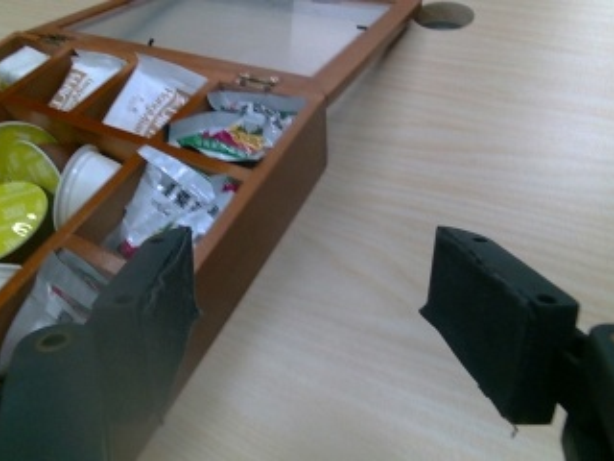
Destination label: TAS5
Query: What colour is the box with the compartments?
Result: The box is reddish brown.
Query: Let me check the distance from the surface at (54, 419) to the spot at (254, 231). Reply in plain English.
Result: Roughly 14.8 cm in a straight line.
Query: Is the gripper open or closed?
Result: It is open.
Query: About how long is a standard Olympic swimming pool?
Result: 50 metres
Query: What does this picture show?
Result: A wooden box with compartments holding sachets and small pods sits on a pale wood-grain table, with two dark gripper fingers in the foreground.
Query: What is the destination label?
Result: The destination label is TAS5.
